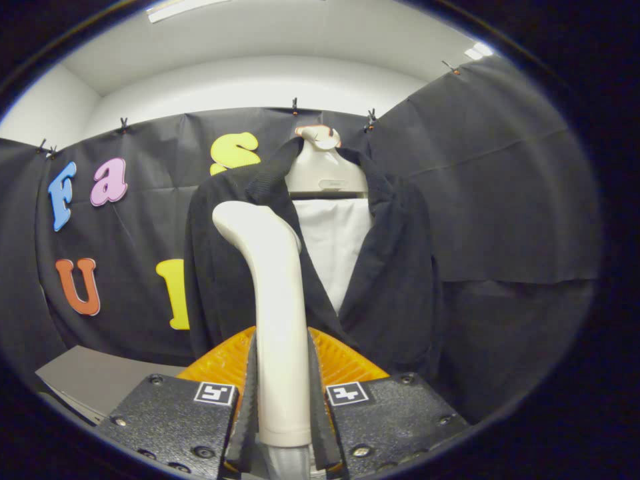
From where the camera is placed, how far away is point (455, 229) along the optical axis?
0.551 metres

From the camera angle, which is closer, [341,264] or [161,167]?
[341,264]

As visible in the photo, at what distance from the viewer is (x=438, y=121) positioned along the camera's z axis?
1.745 ft

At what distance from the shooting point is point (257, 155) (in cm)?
74.6

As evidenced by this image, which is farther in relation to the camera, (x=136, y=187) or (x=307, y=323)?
(x=136, y=187)

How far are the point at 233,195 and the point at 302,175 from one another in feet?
0.378

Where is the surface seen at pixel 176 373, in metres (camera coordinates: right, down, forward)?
(-0.334, 0.383, 0.332)

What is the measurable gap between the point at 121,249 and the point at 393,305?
0.854 metres

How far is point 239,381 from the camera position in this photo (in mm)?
69

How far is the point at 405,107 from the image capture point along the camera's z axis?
644mm

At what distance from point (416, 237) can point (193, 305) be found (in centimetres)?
37.3

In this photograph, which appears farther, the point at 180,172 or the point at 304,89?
the point at 304,89

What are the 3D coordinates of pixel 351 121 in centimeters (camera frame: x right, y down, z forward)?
(18.8, -70.3, 94.3)

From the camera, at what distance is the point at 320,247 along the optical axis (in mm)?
298

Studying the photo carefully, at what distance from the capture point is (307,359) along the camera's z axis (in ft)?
0.322

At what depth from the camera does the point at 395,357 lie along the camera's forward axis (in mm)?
296

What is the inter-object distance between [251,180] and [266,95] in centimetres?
84.4
